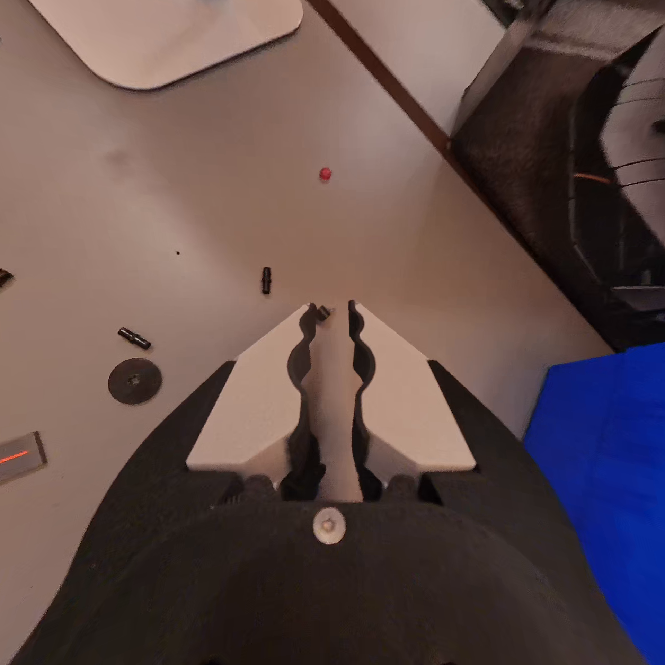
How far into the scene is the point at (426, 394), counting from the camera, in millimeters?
81 millimeters

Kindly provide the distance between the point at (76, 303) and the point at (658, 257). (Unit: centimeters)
34.8 centimeters

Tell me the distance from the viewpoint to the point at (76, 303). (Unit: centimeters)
15.0 centimeters

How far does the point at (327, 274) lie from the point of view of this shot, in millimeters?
188 millimeters

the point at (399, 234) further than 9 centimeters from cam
Yes

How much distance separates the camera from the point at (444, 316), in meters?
0.203 meters

